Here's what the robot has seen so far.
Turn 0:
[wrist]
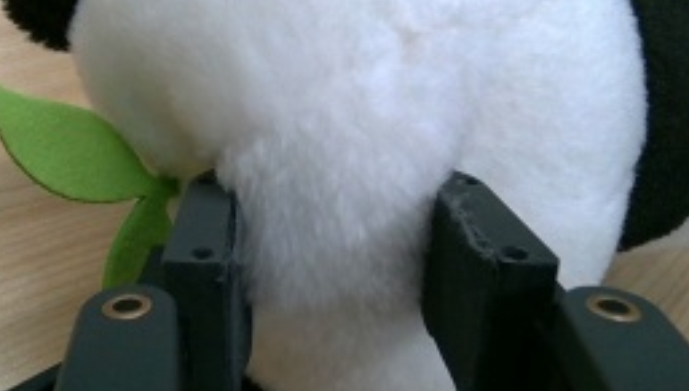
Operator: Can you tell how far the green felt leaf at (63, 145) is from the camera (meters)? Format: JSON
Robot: {"value_m": 0.097}
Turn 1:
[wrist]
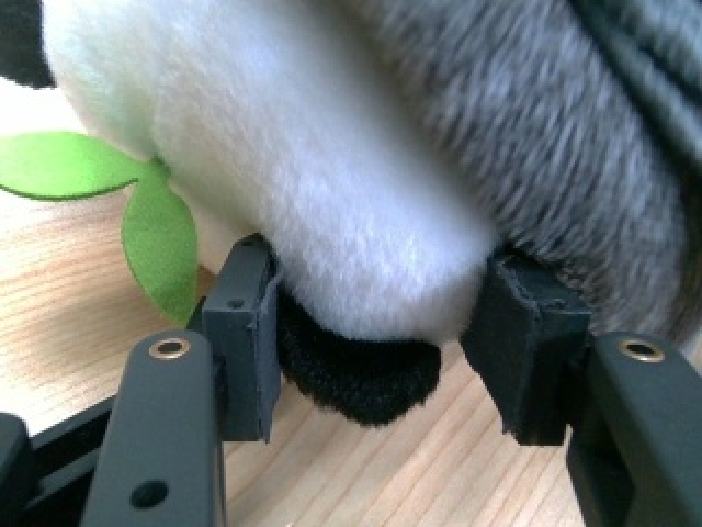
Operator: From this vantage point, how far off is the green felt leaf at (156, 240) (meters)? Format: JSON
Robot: {"value_m": 0.102}
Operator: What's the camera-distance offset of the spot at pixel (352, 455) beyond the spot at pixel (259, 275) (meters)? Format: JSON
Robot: {"value_m": 0.044}
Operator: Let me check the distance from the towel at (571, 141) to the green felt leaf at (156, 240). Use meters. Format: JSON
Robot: {"value_m": 0.085}
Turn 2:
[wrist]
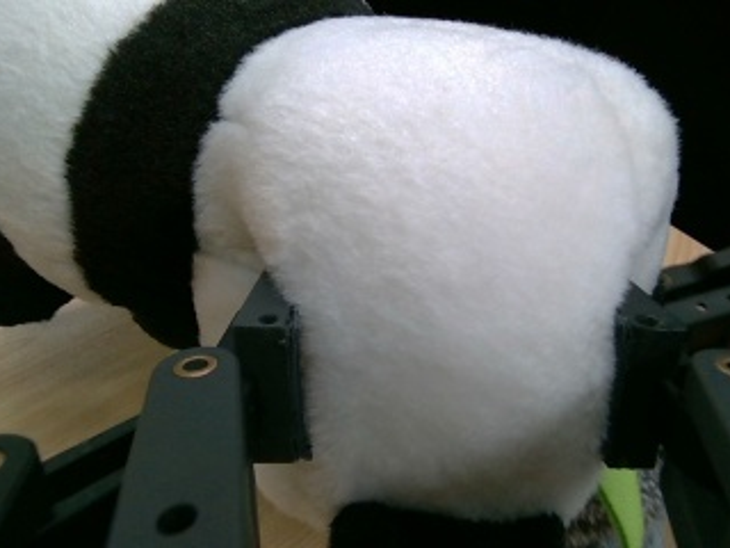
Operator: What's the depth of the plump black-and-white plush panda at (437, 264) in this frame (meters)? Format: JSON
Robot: {"value_m": 0.073}
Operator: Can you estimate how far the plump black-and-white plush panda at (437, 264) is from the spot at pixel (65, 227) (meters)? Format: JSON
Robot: {"value_m": 0.095}
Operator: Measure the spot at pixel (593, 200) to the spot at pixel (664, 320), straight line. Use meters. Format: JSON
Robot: {"value_m": 0.022}
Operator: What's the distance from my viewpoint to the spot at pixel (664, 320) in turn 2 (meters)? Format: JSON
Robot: {"value_m": 0.074}
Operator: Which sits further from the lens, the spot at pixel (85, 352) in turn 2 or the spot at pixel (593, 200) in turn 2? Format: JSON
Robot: {"value": "spot at pixel (85, 352) in turn 2"}
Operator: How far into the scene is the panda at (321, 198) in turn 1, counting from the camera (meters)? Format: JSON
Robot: {"value_m": 0.095}
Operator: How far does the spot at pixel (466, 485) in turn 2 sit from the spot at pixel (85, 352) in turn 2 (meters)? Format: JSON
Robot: {"value_m": 0.194}
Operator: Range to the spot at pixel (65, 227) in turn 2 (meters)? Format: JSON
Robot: {"value_m": 0.119}
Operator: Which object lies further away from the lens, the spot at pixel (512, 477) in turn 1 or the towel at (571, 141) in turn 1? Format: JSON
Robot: {"value": "spot at pixel (512, 477) in turn 1"}
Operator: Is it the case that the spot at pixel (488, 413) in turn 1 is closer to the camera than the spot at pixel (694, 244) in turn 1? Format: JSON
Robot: {"value": false}
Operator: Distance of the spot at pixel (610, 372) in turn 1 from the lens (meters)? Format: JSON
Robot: {"value_m": 0.066}
